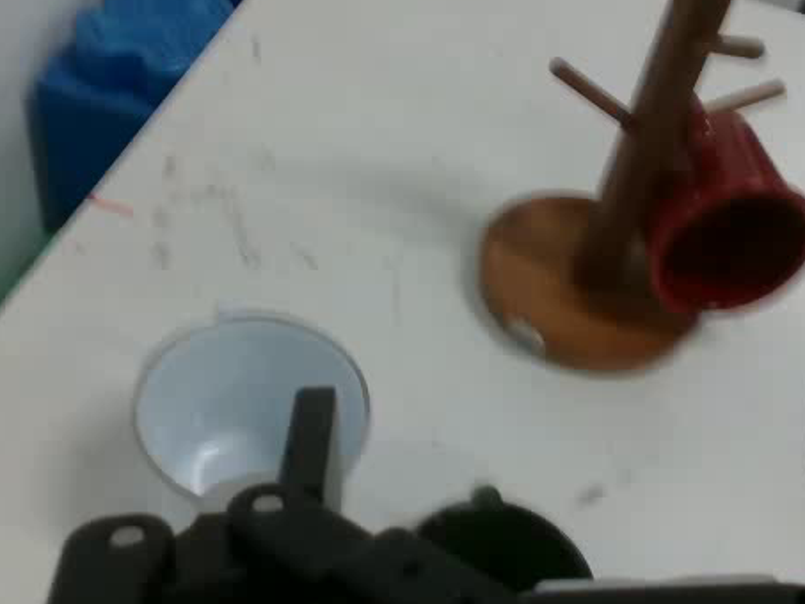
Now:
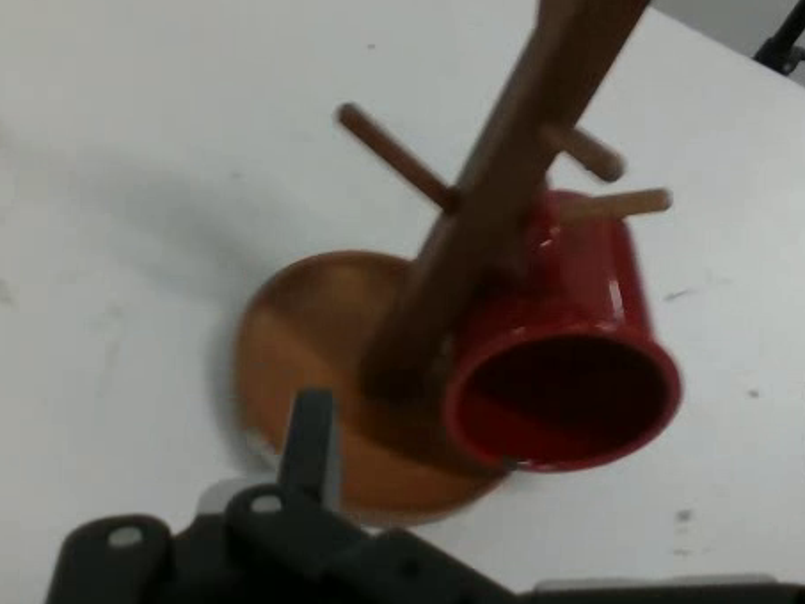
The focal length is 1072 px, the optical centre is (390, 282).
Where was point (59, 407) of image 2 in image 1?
[372, 327]
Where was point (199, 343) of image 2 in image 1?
[450, 274]
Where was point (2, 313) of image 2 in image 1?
[314, 273]
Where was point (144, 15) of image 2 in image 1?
[336, 59]
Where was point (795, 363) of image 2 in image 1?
out of view
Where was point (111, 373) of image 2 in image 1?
[398, 301]
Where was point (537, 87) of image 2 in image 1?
[692, 24]
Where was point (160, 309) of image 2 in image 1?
[416, 256]
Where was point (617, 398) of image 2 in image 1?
[770, 249]
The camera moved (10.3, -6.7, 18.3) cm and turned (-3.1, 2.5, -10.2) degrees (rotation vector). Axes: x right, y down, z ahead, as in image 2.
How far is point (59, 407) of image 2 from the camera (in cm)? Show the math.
Match in image 1: (372, 327)
Lens distortion: small
Without the rotation = (372, 327) rotated by (3.1, -2.5, 10.2) degrees = (323, 261)
Shift in x = 323 - 59 = 264 px
Pixels from centre = 323 - 390 = -67 px
Depth = (focal length * move right - pixels from centre * move ahead) / shift = (1072 * 10.3 - (-67) * 18.3) / 264 = (11041.6 - (-1226.1)) / 264 = 12267.7 / 264 = 46.5 cm
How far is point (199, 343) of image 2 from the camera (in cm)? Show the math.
Match in image 1: (450, 274)
Lens distortion: small
Without the rotation = (450, 274) rotated by (3.1, -2.5, 10.2) degrees = (409, 223)
Shift in x = 409 - 199 = 210 px
Pixels from centre = 409 - 390 = 19 px
Depth = (focal length * move right - pixels from centre * move ahead) / shift = (1072 * 10.3 - 19 * 18.3) / 210 = (11041.6 - 347.7) / 210 = 10693.9 / 210 = 50.9 cm
